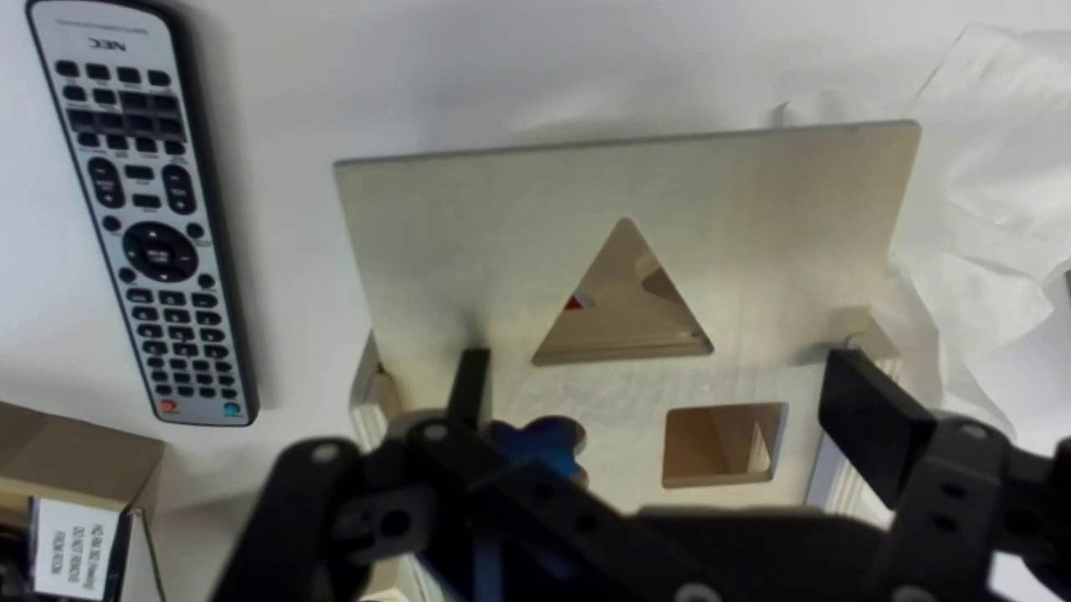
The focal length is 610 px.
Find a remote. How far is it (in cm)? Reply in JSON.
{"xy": [113, 47], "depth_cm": 21.7}
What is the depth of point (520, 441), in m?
0.167
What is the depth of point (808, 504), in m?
0.195
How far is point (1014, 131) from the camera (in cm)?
25.4
